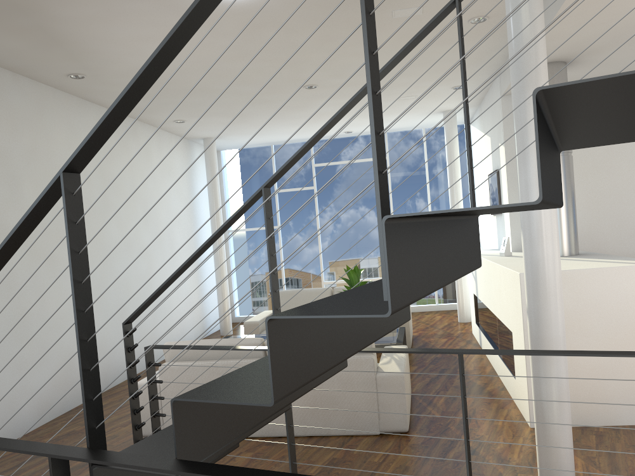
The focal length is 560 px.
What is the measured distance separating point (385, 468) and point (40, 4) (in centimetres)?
285

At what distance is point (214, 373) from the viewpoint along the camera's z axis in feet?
10.6

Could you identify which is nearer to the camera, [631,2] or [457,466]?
[457,466]

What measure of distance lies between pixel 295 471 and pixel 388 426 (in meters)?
1.01

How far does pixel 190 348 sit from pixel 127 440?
148 centimetres

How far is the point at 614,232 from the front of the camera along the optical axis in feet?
15.0

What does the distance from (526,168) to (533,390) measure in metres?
0.94

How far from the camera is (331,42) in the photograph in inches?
148

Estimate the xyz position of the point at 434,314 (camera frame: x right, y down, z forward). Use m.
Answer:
(1.50, 0.97, 7.14)

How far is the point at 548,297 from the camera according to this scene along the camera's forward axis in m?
2.31

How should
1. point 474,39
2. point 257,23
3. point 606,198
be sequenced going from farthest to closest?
point 606,198
point 474,39
point 257,23

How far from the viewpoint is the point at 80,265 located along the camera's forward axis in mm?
1279

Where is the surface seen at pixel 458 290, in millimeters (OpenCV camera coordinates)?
(1611, 600, 6382)

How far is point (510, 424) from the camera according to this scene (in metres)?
3.08

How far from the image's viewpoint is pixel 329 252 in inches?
302

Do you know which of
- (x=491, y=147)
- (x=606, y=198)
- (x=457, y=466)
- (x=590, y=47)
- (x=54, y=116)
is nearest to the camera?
(x=457, y=466)

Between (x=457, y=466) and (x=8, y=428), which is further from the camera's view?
(x=8, y=428)

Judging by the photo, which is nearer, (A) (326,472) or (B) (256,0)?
(A) (326,472)

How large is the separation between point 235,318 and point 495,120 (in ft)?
14.5

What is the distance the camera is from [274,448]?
119 inches

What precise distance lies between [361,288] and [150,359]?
1.43 meters

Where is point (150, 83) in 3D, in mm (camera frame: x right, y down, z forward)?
(-351, -323, 1189)

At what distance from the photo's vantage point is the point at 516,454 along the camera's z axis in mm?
2684
